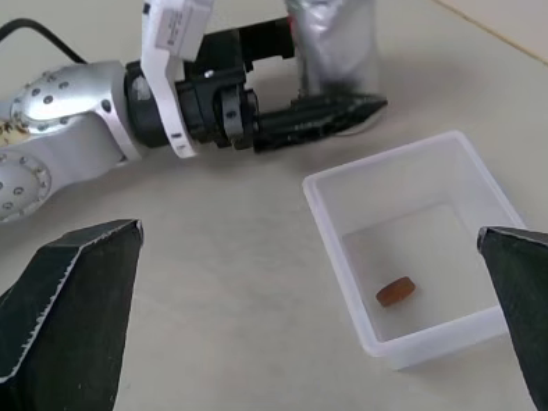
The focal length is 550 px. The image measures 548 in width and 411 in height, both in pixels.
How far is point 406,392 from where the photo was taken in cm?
22.5

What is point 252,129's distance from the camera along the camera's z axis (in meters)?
0.28

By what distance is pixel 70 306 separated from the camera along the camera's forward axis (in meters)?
0.07

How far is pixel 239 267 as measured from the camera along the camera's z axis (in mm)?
274

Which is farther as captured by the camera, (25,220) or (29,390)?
(25,220)

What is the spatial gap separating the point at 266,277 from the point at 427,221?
0.08m

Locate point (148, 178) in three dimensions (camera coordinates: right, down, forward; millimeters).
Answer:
(-74, -16, 319)

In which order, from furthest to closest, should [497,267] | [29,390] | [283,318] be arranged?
[283,318] → [497,267] → [29,390]

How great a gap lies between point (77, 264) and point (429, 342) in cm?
18.0

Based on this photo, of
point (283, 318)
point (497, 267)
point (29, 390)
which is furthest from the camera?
point (283, 318)

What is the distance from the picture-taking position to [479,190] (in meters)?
0.26

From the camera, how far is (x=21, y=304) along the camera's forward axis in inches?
2.62

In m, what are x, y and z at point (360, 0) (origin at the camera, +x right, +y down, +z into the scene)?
(0.043, -0.102, 0.267)

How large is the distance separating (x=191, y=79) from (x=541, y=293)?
21.9 centimetres

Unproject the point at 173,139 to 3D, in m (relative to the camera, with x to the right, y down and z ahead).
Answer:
(-0.052, -0.034, 0.277)

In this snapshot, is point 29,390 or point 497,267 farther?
point 497,267

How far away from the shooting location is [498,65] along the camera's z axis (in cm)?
32.1

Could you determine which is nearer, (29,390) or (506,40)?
(29,390)

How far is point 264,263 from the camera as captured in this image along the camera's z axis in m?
0.27

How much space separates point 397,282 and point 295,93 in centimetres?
14.9

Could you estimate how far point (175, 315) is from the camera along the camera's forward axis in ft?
0.87

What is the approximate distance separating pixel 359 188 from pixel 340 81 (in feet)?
0.23

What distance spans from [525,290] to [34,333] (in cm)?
7.4
